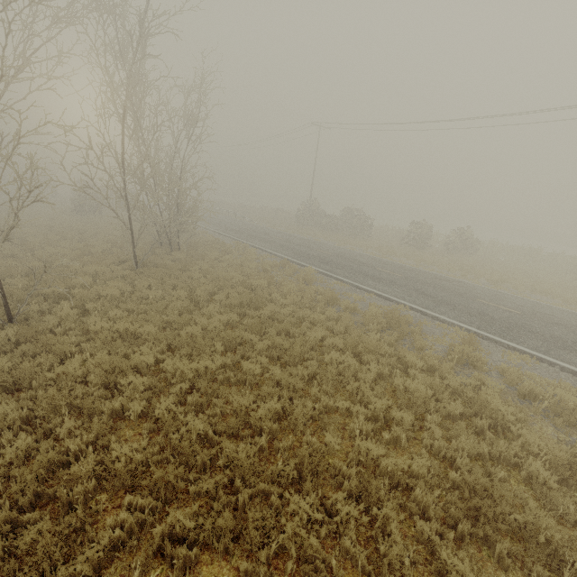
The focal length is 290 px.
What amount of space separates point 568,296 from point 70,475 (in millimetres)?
21535

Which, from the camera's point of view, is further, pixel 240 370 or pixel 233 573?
pixel 240 370

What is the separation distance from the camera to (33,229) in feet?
68.5

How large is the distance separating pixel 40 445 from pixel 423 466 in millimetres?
6608

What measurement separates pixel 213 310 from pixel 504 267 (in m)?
23.4

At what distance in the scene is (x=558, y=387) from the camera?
7.66 metres

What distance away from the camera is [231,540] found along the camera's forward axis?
394cm

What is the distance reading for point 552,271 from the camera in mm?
22062

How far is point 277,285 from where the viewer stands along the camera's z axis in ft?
47.6

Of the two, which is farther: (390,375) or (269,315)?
(269,315)

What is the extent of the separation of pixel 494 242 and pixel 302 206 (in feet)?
69.6

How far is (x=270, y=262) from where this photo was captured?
1719 centimetres

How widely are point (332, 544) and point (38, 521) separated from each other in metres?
4.08

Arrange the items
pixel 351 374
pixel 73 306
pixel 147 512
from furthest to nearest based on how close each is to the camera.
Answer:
pixel 73 306 > pixel 351 374 > pixel 147 512

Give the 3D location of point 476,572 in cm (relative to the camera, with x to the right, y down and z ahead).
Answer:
(233, 352, 357)

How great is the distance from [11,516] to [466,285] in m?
19.0

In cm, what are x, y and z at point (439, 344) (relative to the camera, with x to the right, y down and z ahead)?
(512, 191, 977)

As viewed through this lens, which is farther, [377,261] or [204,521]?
[377,261]

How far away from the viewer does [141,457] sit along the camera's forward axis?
16.1ft

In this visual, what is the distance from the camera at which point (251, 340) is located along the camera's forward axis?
909cm

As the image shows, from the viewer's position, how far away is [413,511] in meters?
4.46

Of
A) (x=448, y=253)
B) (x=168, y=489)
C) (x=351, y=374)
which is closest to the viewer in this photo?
(x=168, y=489)

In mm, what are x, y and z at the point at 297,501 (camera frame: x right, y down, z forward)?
(140, 3147, 4258)
